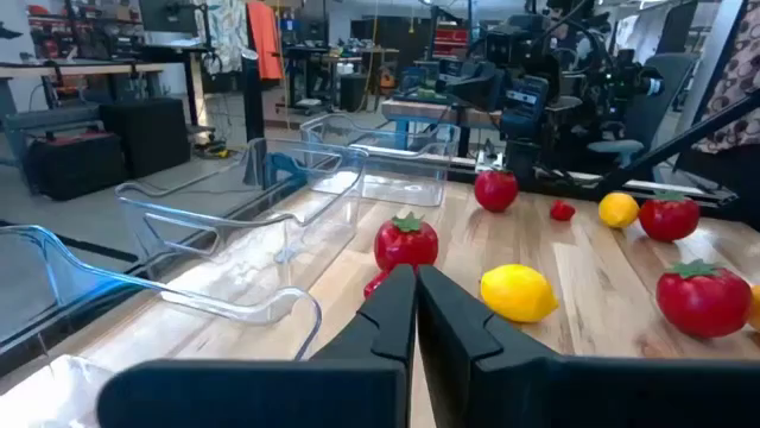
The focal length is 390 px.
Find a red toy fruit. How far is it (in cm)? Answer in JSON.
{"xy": [703, 293], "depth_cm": 32.8}
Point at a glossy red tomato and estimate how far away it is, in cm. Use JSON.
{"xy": [405, 238], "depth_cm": 38.8}
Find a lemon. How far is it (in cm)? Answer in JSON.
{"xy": [515, 289], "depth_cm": 34.1}
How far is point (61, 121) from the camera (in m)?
2.87
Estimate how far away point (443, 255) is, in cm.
46.9
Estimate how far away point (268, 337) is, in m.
0.33
